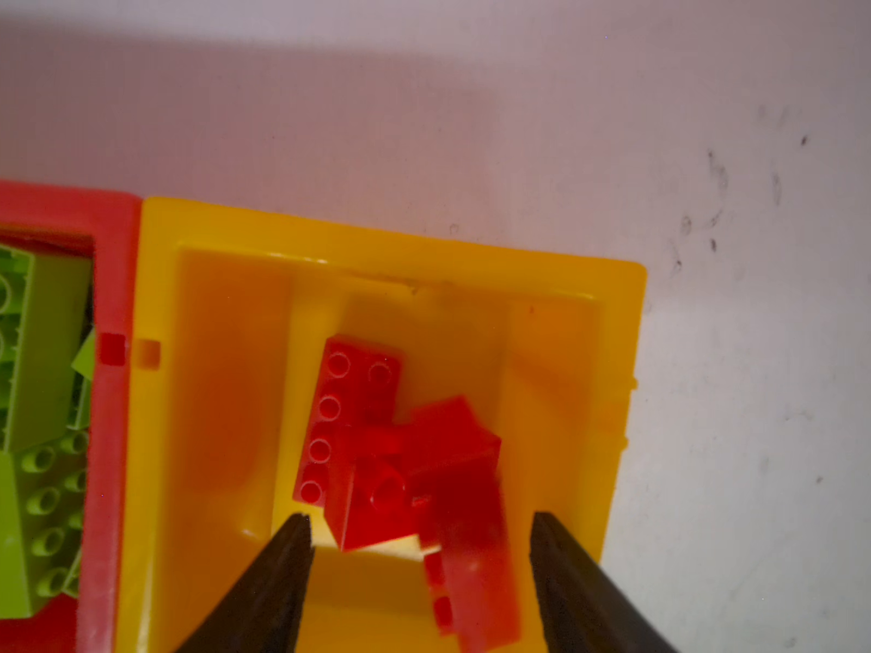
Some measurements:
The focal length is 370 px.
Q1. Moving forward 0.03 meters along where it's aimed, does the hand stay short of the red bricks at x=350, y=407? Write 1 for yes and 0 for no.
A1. 1

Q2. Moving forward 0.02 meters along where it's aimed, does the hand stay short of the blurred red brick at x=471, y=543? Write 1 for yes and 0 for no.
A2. 0

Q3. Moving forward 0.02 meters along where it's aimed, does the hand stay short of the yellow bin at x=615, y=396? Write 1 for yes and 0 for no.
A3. 0

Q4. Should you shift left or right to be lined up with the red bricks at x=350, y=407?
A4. left

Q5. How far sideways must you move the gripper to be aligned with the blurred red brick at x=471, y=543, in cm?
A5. right 1.7 centimeters

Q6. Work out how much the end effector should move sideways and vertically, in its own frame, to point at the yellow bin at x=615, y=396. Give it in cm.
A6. right 4.9 centimeters, up 3.3 centimeters

